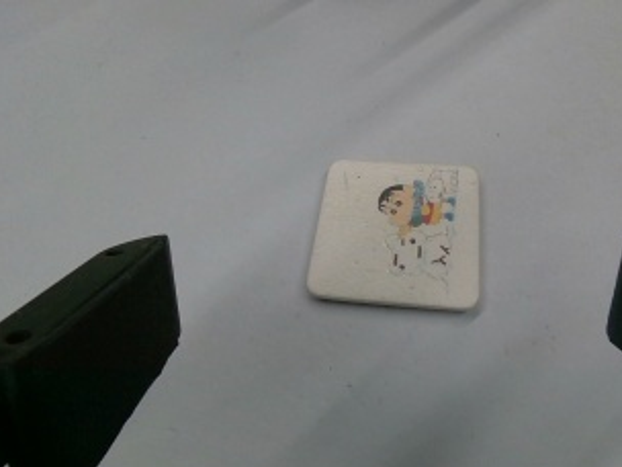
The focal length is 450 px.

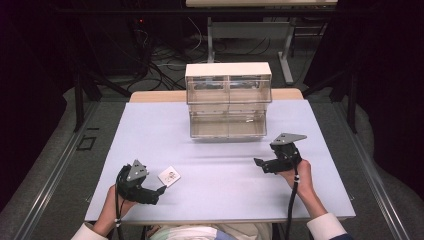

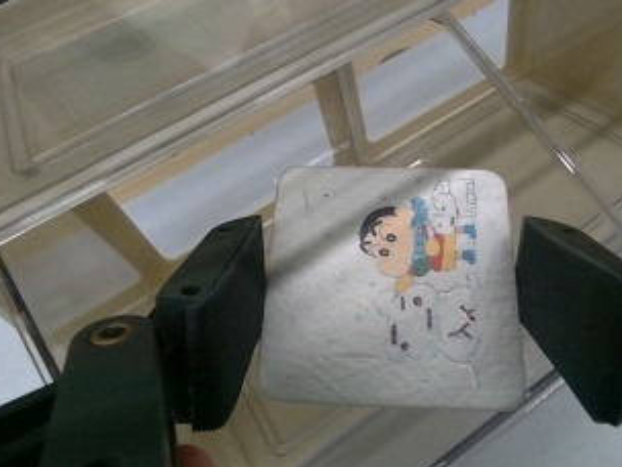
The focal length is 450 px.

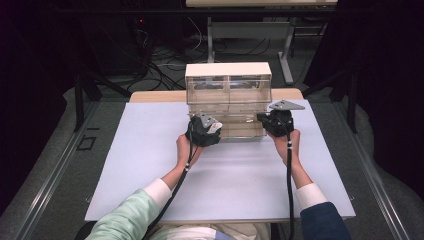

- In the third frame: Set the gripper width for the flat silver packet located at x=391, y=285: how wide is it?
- 5 centimetres
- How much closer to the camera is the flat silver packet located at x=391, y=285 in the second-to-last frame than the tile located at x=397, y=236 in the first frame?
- 8 centimetres
